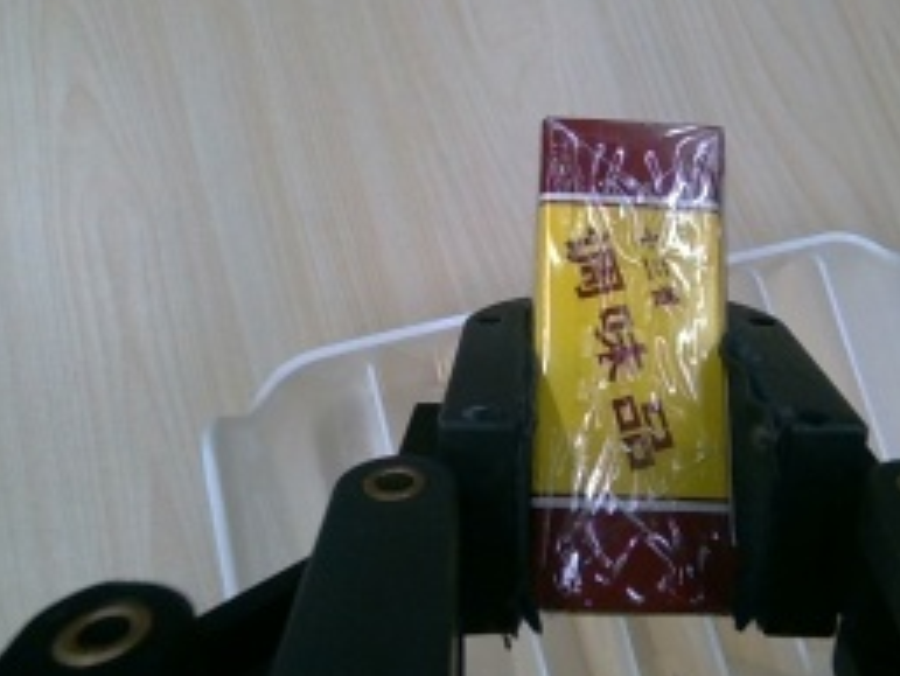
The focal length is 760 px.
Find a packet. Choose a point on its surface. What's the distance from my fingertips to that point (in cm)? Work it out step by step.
Where the fingertips would meet: pixel (601, 348), depth ~ 11.2 cm
Packet: pixel (632, 530), depth ~ 8.8 cm
Ahead = object depth - fingertip depth = 8.8 - 11.2 = -2.4 cm
Right of the fingertips ~ 0.2 cm
Down from the fingertips ~ 2.0 cm
Straight-line distance = sqrt(ahead**2 + right**2 + down**2) = sqrt((-2.4)**2 + 0.2**2 + 2.0**2) = 3.1 cm
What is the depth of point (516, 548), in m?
0.078
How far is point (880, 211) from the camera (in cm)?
34.0
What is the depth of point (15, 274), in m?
0.273
